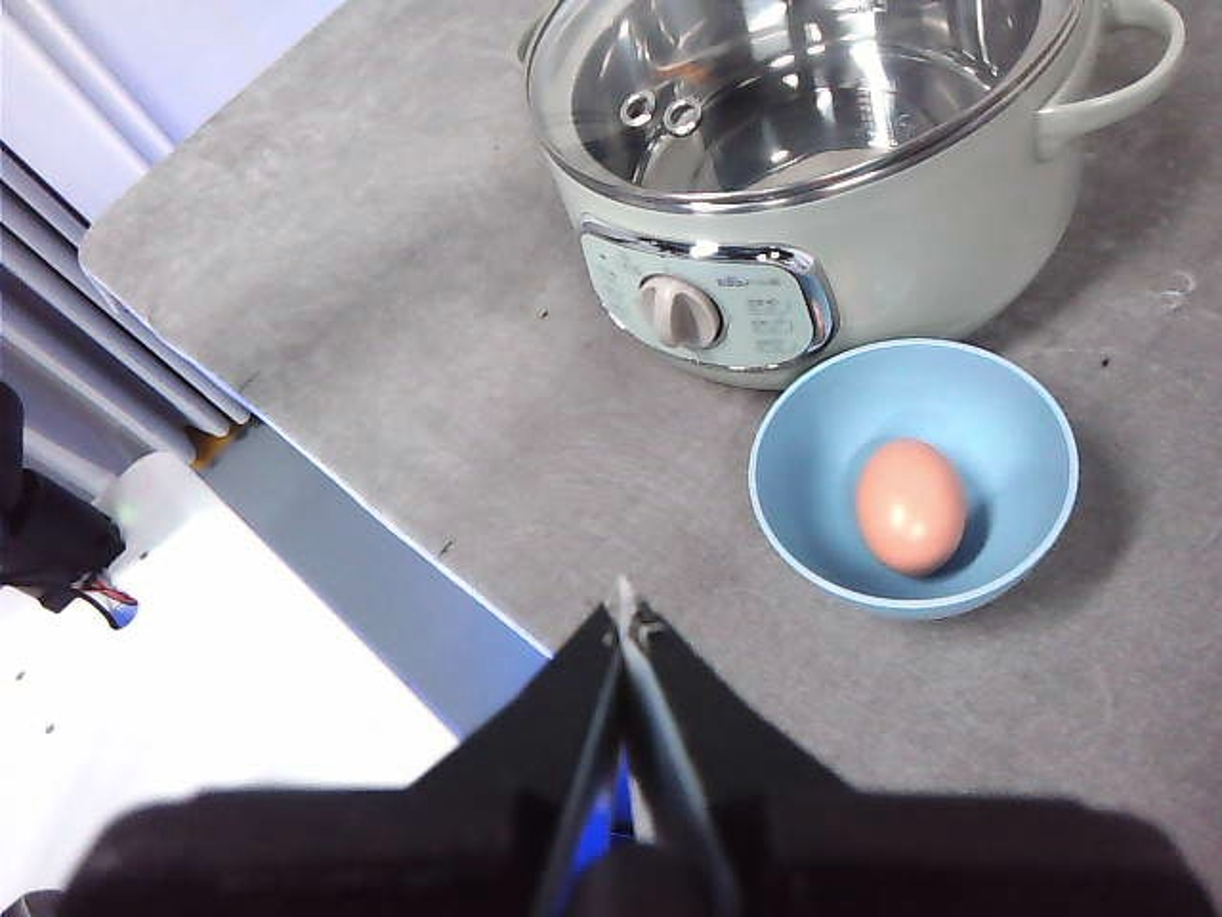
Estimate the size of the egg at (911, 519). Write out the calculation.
Real size ≈ 5.6 cm
Opposite edges: (911, 440), (911, 575)
Apparent size = 575 - 440 = 135 px
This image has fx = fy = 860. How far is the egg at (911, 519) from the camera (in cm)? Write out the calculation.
Distance = focal length · real size / apparent size = 860 · 5.6 / 135 = 35.7 cm
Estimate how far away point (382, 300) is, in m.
0.569
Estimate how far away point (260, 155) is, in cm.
71.8
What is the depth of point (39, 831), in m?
0.433
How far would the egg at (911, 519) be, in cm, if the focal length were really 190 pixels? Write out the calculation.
Distance = focal length · real size / apparent size = 190 · 5.6 / 135 = 7.9 cm
